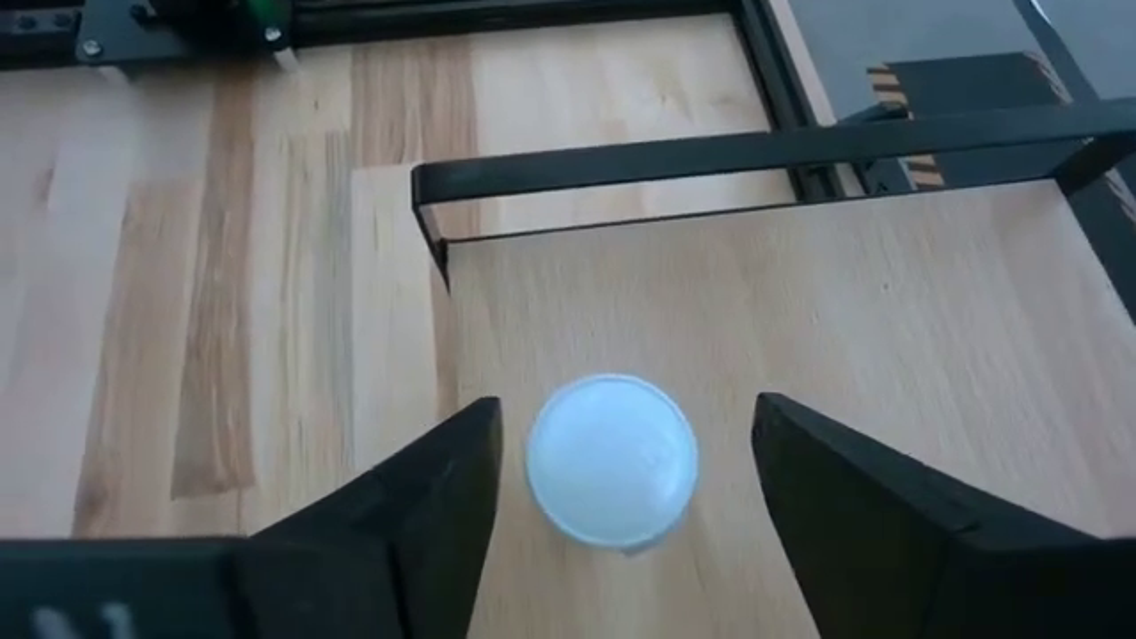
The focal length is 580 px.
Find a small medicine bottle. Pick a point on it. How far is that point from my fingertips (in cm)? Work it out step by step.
Where the fingertips would meet: at (629, 419), depth ≈ 10.9 cm
Small medicine bottle: at (613, 458), depth ≈ 8.8 cm
Forward = object depth - fingertip depth = 8.8 - 10.9 = -2.1 cm
Right of the fingertips ≈ -0.5 cm
Down from the fingertips ≈ 0.3 cm
Total distance = √(forward² + right² + down²) = √((-2.1)² + (-0.5)² + 0.3²) = 2.2 cm
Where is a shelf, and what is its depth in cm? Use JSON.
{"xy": [888, 320], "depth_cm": 16.3}
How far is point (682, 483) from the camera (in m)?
0.087
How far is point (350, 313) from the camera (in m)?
0.316
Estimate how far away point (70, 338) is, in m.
0.305
